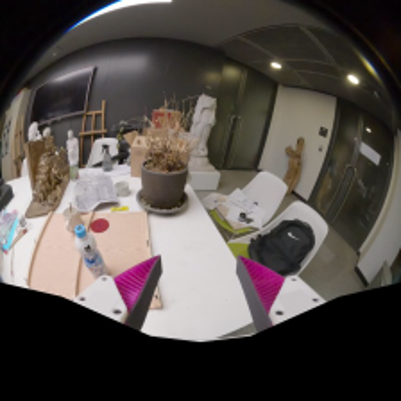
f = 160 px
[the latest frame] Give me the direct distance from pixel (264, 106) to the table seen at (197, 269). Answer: 4.04 metres
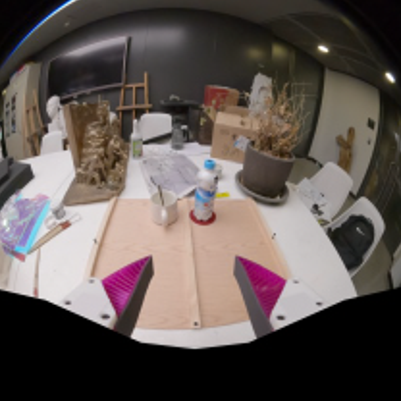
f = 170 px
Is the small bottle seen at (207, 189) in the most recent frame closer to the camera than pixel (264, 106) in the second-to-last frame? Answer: yes
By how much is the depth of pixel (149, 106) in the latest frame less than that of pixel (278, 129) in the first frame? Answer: 1.40 metres
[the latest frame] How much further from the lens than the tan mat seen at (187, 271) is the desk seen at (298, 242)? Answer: 0.12 metres
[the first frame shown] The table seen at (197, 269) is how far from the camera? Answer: 0.50 metres
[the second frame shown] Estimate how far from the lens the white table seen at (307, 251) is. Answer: 0.49 metres
